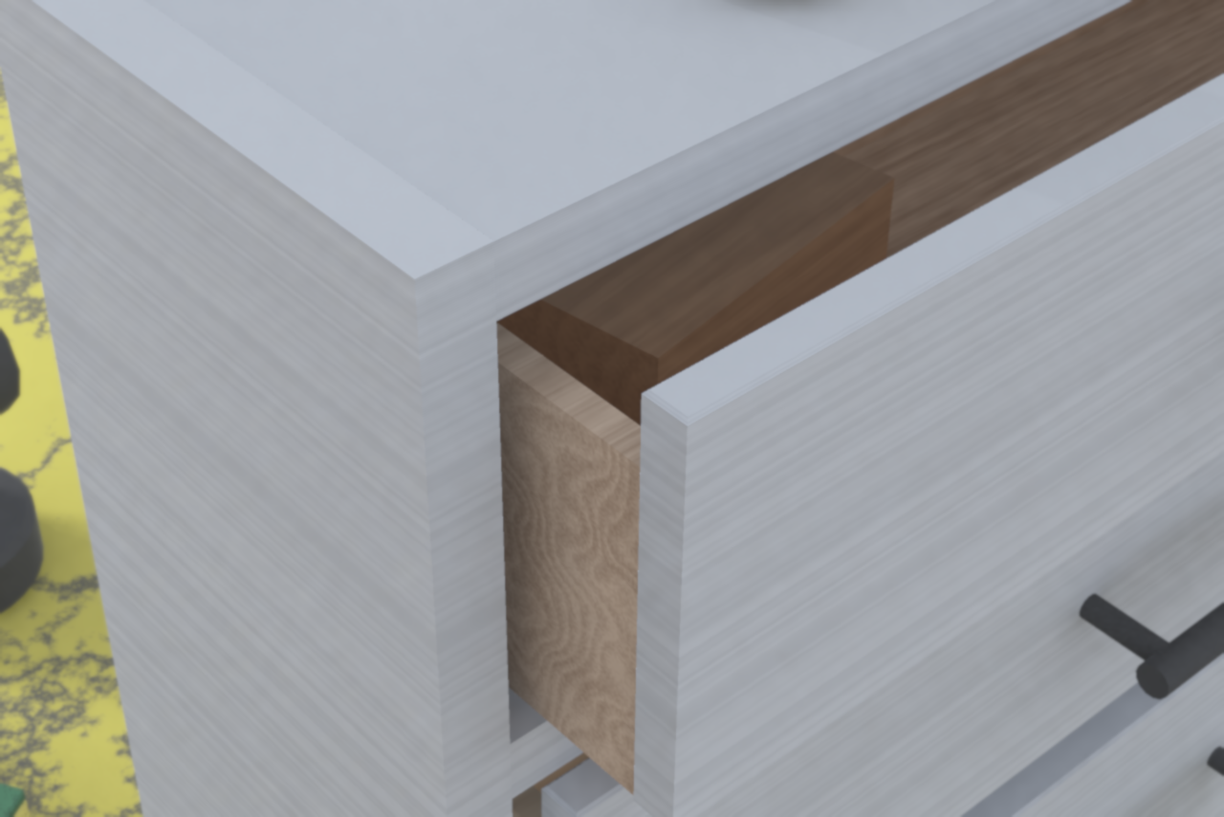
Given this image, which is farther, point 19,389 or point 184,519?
point 19,389

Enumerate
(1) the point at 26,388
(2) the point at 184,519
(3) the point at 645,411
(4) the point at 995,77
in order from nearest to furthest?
1. (3) the point at 645,411
2. (2) the point at 184,519
3. (4) the point at 995,77
4. (1) the point at 26,388

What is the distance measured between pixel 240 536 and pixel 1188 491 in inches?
10.96

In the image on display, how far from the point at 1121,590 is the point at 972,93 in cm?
16.1

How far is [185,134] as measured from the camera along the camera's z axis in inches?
17.02

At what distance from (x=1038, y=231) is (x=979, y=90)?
25.6cm

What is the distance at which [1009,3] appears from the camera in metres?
0.469

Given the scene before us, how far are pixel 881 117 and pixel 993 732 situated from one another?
225 millimetres

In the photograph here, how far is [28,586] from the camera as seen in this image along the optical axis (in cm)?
110.0

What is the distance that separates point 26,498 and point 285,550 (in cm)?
66.4

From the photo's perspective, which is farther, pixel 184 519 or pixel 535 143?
pixel 184 519

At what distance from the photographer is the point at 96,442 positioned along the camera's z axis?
0.545 meters

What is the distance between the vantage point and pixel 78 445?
21.86 inches

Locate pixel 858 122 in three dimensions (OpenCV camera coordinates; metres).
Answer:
(0.050, -0.058, 0.454)

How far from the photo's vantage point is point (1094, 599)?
0.616 metres

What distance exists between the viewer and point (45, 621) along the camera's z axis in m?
1.090

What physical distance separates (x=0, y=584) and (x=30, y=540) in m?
0.027

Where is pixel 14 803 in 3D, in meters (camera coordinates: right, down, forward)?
(-0.259, 0.171, 0.963)

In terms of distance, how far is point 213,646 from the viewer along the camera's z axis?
0.541 m

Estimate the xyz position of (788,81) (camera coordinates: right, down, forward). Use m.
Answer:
(0.035, -0.065, 0.439)

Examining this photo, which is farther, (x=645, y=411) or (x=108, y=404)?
(x=108, y=404)

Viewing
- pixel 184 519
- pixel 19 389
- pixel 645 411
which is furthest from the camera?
pixel 19 389

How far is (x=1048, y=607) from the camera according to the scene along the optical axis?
1.978 ft
